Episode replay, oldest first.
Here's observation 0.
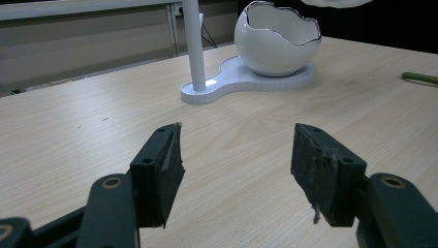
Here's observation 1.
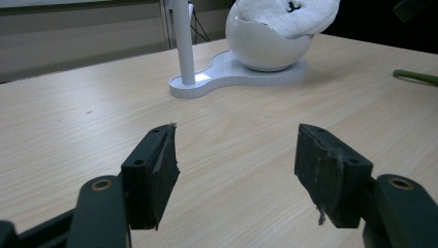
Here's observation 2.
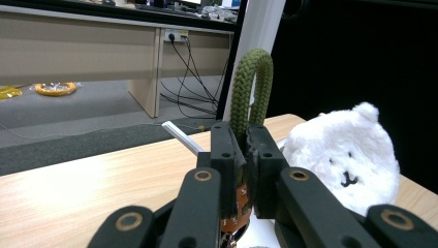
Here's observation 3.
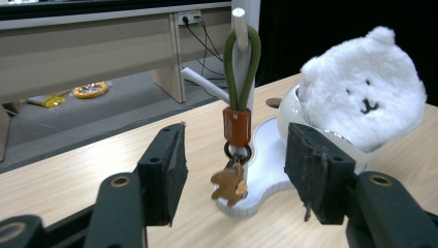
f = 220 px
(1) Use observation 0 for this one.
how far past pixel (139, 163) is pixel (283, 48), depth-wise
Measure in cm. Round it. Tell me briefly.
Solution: Roughly 24 cm.
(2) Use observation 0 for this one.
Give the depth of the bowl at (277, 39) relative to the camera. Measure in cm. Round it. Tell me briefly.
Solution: Approximately 30 cm.
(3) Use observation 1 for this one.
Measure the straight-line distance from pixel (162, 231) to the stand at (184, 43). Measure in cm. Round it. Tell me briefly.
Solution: Estimated: 23 cm.
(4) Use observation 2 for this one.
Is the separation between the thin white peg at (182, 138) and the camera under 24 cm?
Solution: Yes.
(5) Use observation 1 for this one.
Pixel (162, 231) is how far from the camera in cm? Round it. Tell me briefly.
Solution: That's 15 cm.
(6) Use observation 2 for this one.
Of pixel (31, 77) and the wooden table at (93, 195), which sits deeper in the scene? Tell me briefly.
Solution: Pixel (31, 77) is the more distant one.
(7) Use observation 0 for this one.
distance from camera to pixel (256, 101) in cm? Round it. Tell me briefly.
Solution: Close to 32 cm.
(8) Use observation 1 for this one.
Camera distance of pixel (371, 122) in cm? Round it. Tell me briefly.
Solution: 25 cm or so.
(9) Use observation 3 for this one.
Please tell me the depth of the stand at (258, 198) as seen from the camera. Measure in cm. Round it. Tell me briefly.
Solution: That's 26 cm.
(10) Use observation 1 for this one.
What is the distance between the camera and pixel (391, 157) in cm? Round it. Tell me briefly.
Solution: Approximately 20 cm.
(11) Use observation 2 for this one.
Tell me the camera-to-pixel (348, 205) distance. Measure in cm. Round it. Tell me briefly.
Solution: That's 24 cm.
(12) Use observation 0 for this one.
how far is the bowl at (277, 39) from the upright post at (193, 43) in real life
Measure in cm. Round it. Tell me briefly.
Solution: approx 11 cm
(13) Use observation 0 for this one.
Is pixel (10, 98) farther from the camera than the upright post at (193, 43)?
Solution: Yes.
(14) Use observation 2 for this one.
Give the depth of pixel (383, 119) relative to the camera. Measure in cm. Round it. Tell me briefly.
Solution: Depth: 99 cm.
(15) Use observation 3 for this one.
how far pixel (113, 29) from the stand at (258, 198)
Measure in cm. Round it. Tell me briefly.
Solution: About 147 cm, straight-line.
